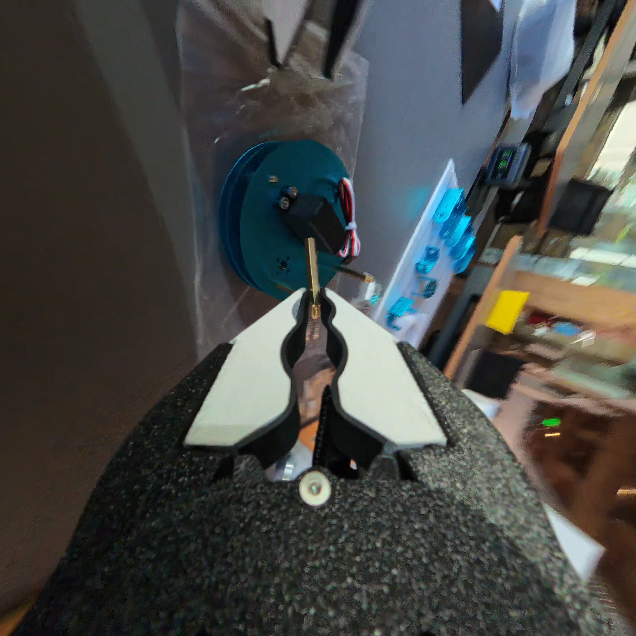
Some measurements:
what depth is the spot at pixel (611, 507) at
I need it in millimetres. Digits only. 4504
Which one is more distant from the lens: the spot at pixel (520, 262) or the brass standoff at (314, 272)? spot at pixel (520, 262)
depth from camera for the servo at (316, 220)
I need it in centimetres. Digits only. 17.5
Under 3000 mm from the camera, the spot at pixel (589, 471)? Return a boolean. False
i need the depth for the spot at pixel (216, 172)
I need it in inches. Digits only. 7.4
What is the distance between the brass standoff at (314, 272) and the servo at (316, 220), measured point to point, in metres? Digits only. 0.044
